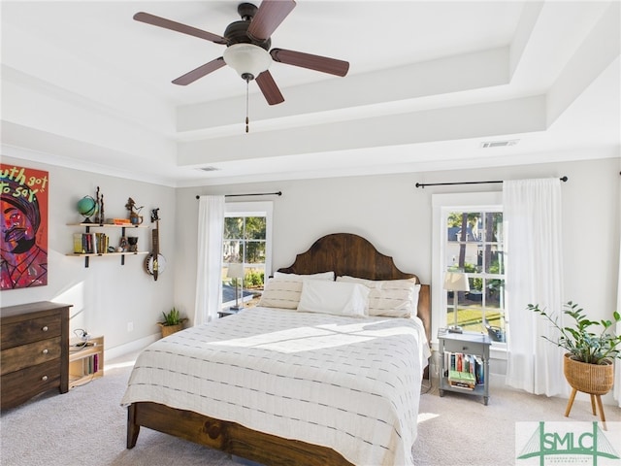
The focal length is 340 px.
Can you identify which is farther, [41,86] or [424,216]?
[424,216]

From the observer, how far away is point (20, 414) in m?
2.80

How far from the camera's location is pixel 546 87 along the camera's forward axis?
2459 mm

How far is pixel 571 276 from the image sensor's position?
3.17 metres

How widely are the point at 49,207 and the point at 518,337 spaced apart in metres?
4.86

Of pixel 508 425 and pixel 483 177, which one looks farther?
pixel 483 177

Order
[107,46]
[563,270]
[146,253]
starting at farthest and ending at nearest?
[146,253], [563,270], [107,46]

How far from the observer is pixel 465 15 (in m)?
2.04

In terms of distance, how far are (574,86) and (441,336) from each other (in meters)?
2.27

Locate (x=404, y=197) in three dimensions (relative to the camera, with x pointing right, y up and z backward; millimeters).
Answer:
(1055, 399, -3799)

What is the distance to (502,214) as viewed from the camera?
3.49 meters

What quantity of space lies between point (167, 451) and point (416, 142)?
304 centimetres

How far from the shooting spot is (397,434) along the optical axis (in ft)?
5.40

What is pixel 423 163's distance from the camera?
12.1 ft

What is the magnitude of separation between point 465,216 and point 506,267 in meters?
0.65

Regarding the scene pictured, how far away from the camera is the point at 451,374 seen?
322 centimetres

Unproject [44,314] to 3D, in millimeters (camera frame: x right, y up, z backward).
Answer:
(-2403, -731, -3041)

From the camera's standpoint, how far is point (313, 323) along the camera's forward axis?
303cm

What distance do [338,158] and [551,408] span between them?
3.00 m

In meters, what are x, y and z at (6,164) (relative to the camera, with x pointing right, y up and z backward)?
(-2.81, 0.63, -3.11)

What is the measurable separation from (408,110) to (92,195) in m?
3.53

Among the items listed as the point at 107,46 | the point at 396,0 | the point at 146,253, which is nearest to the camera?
the point at 396,0
